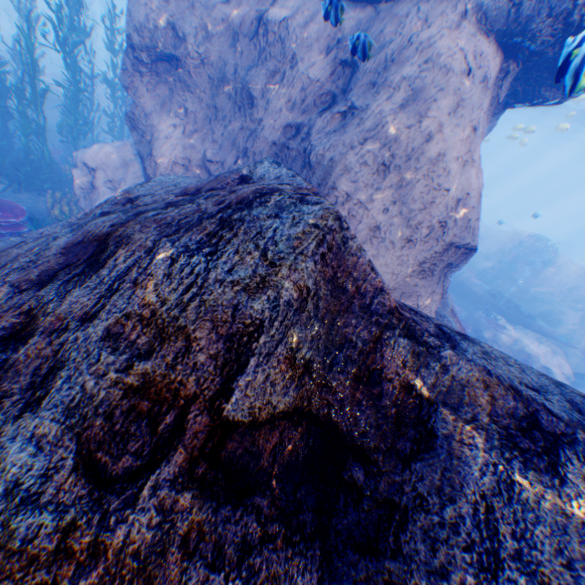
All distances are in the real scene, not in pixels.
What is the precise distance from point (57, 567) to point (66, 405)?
0.68m

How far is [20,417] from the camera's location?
1.51 m

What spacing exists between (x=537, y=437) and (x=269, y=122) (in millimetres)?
7297

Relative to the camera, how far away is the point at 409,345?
84.3 inches

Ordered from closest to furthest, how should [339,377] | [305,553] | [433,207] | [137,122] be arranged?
[305,553], [339,377], [433,207], [137,122]

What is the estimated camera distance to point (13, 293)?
218 cm

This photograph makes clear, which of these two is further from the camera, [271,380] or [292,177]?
[292,177]

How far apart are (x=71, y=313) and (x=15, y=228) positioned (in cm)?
789

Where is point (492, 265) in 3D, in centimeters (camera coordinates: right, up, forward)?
(1282, 173, 1878)

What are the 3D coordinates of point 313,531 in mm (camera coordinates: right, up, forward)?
(125, -1393, 1705)

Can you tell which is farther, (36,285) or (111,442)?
(36,285)

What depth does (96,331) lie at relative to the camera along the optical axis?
1771mm

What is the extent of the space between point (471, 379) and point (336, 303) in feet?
3.43

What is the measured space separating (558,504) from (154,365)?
226 centimetres

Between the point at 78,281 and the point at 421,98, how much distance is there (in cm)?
596

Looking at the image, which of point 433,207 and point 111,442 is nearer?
point 111,442

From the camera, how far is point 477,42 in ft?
17.4

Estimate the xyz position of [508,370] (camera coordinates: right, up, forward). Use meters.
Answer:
(1.71, -0.62, 2.32)

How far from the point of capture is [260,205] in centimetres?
251

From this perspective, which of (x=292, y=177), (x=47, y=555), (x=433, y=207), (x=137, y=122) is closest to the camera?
(x=47, y=555)

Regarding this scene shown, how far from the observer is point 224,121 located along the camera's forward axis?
296 inches

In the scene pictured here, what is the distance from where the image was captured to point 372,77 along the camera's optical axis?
5.72 m

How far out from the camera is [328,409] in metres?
2.11
